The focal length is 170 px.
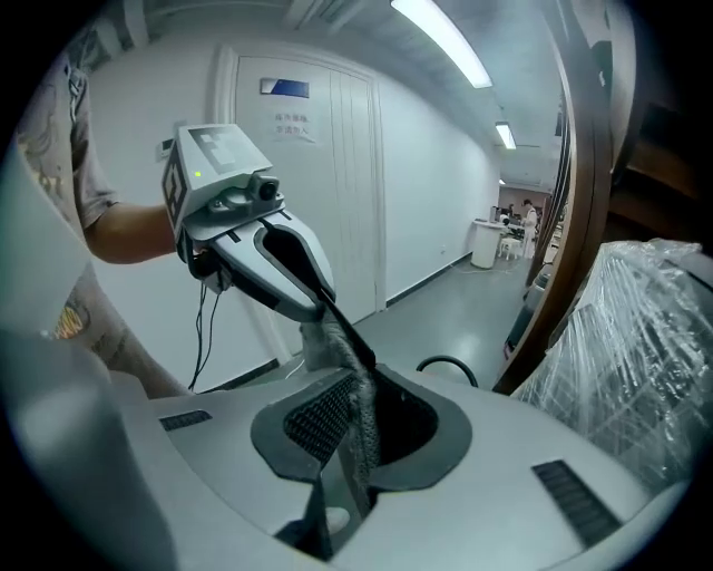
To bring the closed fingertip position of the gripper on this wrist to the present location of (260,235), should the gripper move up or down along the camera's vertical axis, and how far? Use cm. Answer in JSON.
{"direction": "up", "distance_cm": 9.5}

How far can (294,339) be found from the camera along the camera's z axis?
1187 mm

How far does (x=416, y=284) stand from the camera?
1967 millimetres

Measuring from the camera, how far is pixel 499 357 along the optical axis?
3.361 ft

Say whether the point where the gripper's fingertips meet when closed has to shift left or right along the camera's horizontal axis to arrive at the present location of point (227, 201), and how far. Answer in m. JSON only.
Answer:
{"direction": "left", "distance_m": 0.102}

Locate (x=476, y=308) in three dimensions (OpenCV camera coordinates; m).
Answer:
(1.223, 0.259, 1.588)

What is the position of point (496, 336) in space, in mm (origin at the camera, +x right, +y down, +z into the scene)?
(1186, 460, 1217)

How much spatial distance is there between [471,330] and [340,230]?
1.40 metres

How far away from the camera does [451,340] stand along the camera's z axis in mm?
1266

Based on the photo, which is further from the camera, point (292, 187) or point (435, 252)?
point (435, 252)

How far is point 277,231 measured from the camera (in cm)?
14.9

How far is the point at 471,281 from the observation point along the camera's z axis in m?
2.10

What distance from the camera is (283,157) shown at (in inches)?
28.99

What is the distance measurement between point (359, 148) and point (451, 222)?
167.0 centimetres

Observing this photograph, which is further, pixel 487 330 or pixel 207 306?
pixel 487 330

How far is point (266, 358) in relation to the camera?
106.2 cm

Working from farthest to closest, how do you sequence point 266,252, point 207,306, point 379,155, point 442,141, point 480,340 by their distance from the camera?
point 442,141, point 480,340, point 379,155, point 207,306, point 266,252

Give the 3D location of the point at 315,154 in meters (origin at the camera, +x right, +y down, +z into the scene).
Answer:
(-0.271, -0.762, 0.825)

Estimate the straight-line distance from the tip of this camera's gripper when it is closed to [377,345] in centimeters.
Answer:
129.0

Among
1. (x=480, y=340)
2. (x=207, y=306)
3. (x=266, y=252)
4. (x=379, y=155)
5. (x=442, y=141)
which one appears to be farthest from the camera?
(x=442, y=141)

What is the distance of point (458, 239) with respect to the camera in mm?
2375

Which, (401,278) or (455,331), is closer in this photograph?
(455,331)

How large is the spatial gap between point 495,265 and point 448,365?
7.990ft

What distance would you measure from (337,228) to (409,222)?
2.607 ft

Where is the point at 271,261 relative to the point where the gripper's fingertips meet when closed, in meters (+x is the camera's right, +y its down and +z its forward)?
(-0.065, -0.071, 0.017)

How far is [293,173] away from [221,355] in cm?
119.4

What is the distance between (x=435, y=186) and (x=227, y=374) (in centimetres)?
251.7
